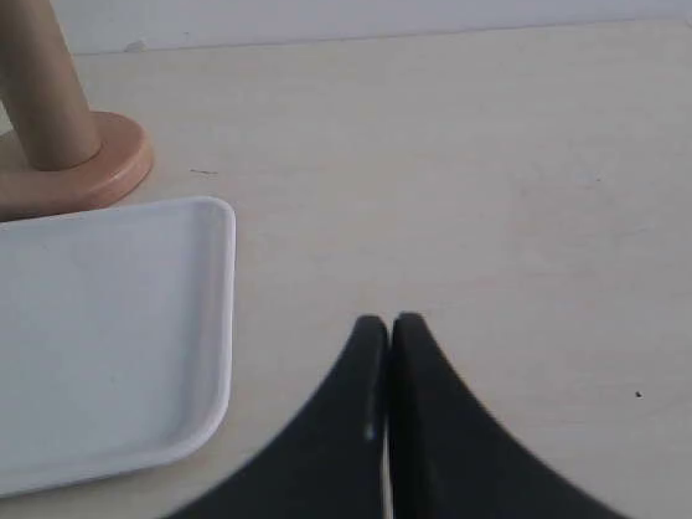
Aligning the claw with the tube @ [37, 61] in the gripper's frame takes 21.7 centimetres left and 1.6 centimetres up.
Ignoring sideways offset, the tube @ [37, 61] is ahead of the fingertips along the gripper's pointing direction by 28.7 centimetres.
